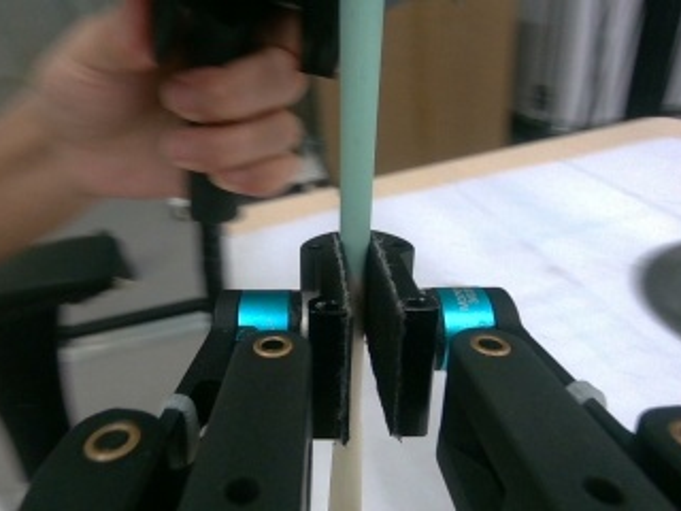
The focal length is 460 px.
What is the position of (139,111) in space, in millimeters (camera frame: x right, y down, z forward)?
(-92, -65, 203)

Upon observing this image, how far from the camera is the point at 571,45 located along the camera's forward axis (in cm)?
190.5

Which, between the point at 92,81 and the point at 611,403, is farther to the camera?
the point at 611,403

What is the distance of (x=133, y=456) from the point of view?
5.2cm

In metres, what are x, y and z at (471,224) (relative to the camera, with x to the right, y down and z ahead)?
(0.118, -0.028, 0.432)

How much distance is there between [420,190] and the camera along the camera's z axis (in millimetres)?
508

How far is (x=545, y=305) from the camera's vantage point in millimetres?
327

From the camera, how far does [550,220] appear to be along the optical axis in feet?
1.386

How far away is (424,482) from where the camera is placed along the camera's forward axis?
8.96 inches

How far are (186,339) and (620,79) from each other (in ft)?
4.507

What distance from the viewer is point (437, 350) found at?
0.083 metres

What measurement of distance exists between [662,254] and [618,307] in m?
0.073

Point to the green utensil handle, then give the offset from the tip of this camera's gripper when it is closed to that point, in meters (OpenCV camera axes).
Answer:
(358, 116), offset (0.003, -0.032, -0.026)

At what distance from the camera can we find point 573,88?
6.346ft

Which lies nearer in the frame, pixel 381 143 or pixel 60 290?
pixel 60 290

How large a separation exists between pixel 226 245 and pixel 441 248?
205mm

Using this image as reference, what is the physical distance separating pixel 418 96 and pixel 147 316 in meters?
1.303

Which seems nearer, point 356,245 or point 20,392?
point 356,245
